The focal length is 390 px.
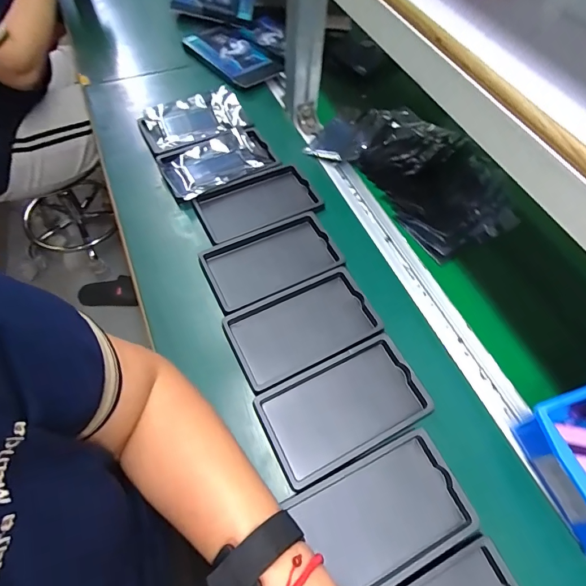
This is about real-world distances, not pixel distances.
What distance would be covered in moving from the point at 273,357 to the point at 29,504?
9.29 inches

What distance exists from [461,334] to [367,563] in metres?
0.252

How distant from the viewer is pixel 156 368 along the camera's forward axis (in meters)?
0.314

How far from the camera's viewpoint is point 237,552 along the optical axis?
0.836 ft

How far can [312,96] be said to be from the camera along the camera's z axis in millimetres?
596

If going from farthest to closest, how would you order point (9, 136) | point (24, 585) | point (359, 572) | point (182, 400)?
point (9, 136) > point (359, 572) > point (182, 400) > point (24, 585)

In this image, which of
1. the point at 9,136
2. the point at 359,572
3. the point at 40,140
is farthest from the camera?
the point at 40,140

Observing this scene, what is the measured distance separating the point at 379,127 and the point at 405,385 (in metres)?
0.393

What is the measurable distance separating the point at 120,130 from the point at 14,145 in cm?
34.0

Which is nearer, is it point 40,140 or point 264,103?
point 264,103

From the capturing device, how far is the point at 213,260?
484 millimetres

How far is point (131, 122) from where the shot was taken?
622 millimetres

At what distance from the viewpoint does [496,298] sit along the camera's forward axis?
1.820 ft

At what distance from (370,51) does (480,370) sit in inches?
22.99

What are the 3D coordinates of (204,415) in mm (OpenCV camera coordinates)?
(-70, 97, 312)

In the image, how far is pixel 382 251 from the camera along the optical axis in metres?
0.518

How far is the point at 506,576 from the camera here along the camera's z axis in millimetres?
322

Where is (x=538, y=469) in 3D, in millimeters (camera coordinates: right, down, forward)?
(230, 165, 365)

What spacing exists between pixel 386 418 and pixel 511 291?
293mm

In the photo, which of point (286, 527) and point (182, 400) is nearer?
point (286, 527)

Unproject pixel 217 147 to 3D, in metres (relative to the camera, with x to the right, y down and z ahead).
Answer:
(-0.111, -0.215, 0.570)

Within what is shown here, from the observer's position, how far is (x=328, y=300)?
1.468 feet

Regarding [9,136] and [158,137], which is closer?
[158,137]
